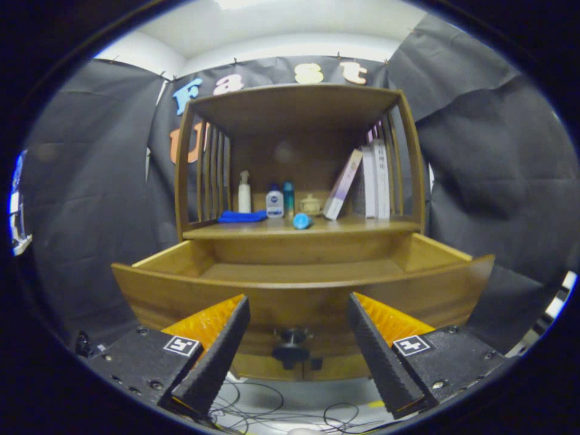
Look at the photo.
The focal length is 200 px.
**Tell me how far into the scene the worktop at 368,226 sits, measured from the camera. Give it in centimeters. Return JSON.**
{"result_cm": 39}

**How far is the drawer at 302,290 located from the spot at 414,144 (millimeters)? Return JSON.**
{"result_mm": 416}

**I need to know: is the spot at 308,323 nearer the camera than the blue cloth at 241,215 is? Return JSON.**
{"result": true}

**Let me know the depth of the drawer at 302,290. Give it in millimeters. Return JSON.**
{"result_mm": 161}

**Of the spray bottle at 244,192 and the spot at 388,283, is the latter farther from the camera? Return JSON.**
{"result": false}

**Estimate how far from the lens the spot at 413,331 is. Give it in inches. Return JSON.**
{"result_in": 3}

